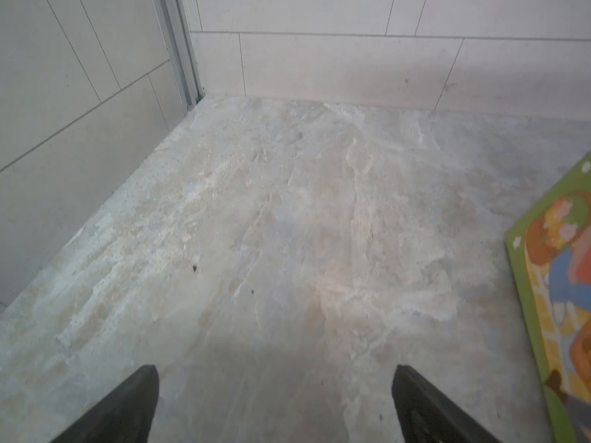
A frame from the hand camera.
- how far point <246, 305> from point <62, 180>
Answer in centimeters. Number only.
= 23.8
- Between point <62, 180> and point <108, 118>, which is at greater depth?
= point <108, 118>
- Work out whether point <216, 24> or point <246, 305> is the more distant one.
= point <216, 24>
- is point <342, 205> closer than 12 cm to the camera
= no
- Say whether point <437, 182> is located less than 11 cm from the camera that shot this.
= no
- How far is point <343, 124> from where the picture was taken? Answer in centimeters. Number only.
= 34.6
